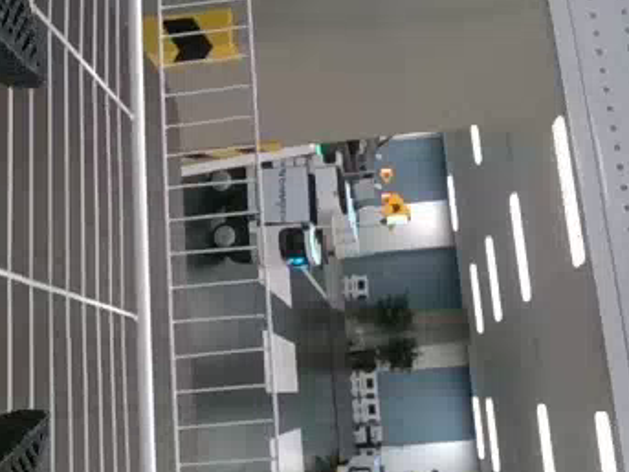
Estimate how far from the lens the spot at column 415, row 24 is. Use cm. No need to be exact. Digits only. 173
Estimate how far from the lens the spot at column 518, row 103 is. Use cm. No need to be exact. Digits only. 222
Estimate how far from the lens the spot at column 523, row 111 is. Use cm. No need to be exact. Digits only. 229
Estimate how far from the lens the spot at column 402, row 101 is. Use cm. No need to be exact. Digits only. 217
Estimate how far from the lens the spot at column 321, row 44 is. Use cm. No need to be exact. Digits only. 181
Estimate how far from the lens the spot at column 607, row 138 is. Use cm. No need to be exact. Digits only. 55
